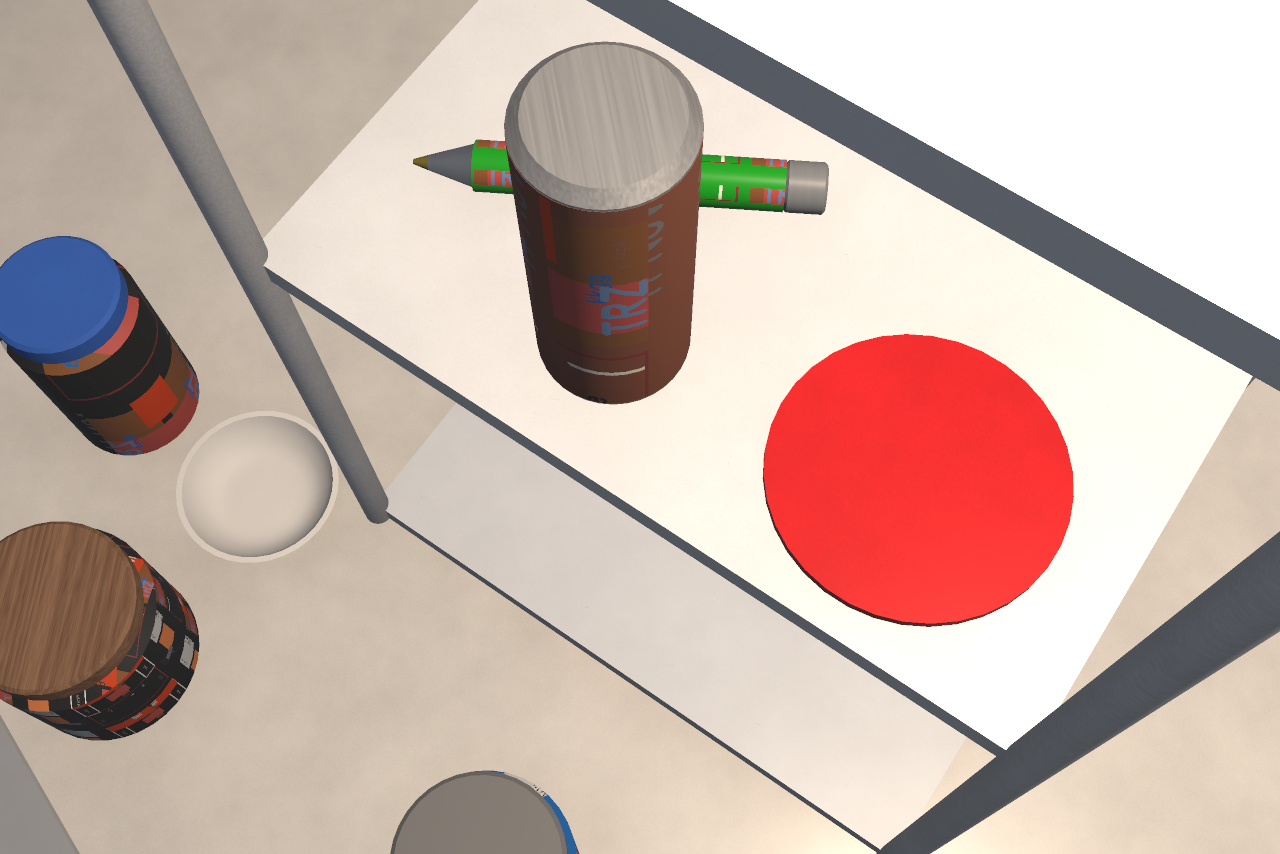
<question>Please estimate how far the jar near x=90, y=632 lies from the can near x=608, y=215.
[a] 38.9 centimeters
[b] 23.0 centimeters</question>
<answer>a</answer>
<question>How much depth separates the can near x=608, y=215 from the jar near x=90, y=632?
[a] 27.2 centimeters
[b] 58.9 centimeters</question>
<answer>a</answer>
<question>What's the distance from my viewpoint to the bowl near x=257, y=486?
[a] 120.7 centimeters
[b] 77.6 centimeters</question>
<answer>b</answer>
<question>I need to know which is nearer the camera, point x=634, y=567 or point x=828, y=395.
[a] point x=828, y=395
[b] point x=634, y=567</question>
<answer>a</answer>
